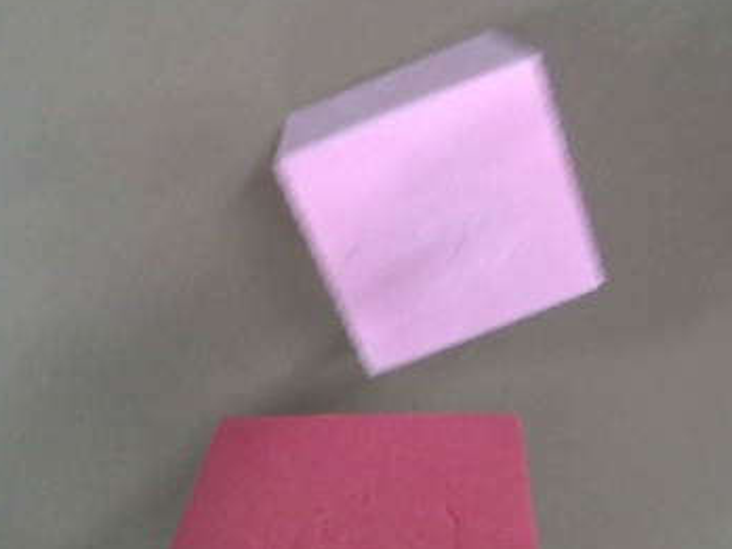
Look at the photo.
Say whether point (26, 478) is located less than 20 cm from the camera that shot this. True or false?
=> False.
Say whether point (371, 432) is located less than 10 cm from the camera that shot this. True or false?
=> False.
Say whether point (688, 402) is located less than 60 cm from the camera that shot this. True or false?
=> True.
